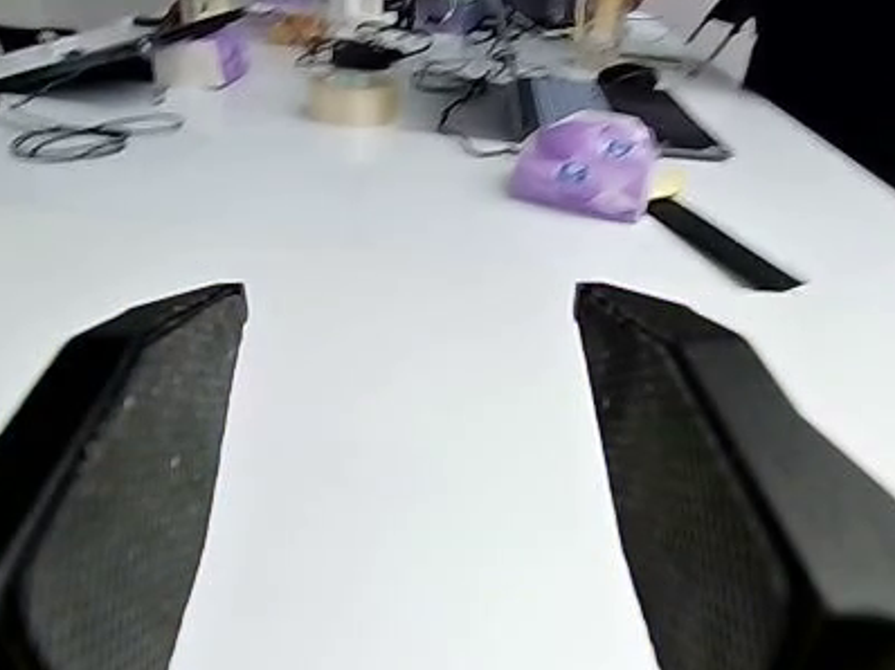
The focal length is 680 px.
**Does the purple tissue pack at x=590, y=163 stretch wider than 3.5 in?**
yes

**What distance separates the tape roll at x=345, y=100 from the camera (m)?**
approximately 0.783 m

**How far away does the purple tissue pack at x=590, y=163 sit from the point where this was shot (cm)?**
approximately 57.9 cm

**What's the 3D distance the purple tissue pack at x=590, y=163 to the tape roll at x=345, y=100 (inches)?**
approximately 12.9 in

